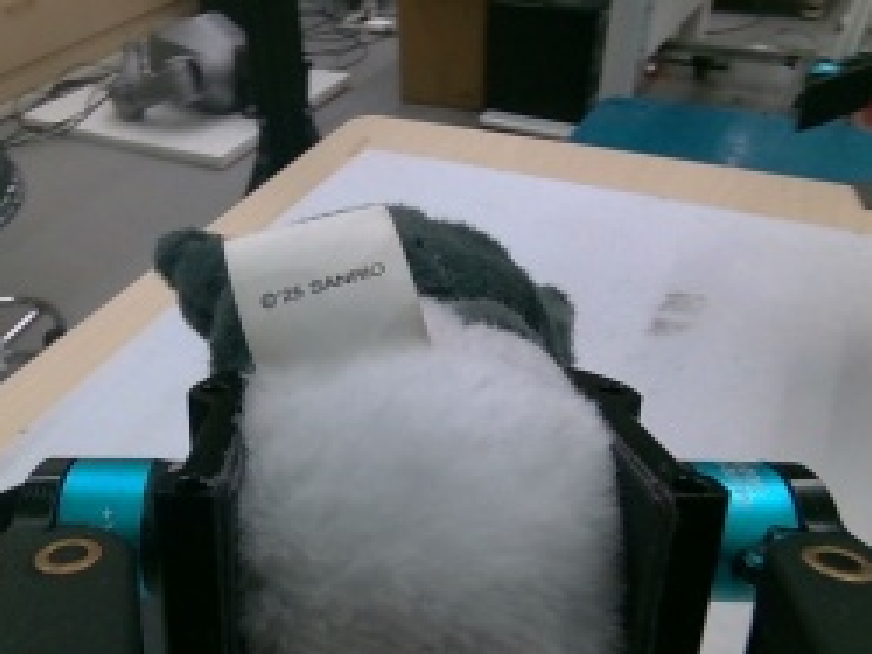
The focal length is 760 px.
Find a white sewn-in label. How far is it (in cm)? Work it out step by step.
Position in the image: (320, 271)
Edges: (241, 312), (408, 272)
Apparent span = sqrt((408 - 241)**2 + (312 - 272)**2) = 172 px
Physical span ~ 2.1 cm
Depth = focal length * physical span / apparent span = 760 * 2.1 / 172 = 9.3 cm
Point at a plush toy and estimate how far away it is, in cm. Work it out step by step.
Position in the image: (428, 505)
Edges: (244, 530), (609, 491)
Apparent span = sqrt((609 - 244)**2 + (530 - 491)**2) = 367 px
Physical span ~ 4.0 cm
Depth = focal length * physical span / apparent span = 760 * 4.0 / 367 = 8.3 cm
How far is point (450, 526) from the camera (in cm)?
7.8
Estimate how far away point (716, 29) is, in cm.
261.7
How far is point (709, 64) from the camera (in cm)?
244.8
